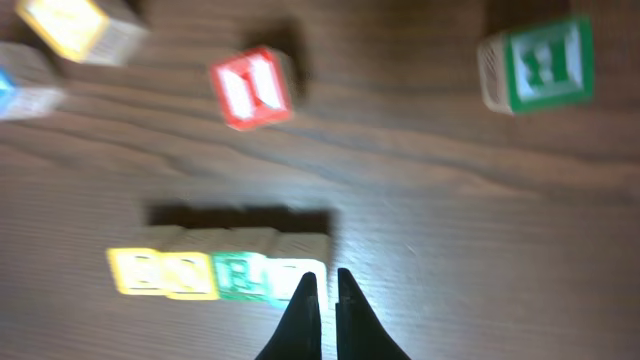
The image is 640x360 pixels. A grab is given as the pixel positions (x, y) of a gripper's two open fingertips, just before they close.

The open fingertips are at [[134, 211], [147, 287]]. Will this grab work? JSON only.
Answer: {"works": false, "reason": "off_balance"}

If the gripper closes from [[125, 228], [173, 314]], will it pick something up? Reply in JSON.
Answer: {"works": false, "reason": "off_balance"}

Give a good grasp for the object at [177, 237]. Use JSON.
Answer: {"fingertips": [[244, 198], [281, 313]]}

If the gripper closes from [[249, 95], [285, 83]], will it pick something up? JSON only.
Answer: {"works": false, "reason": "too_narrow"}

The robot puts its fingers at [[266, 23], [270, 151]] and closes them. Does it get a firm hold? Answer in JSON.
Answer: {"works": true}

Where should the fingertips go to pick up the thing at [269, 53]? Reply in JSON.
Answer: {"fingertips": [[222, 105], [316, 72]]}

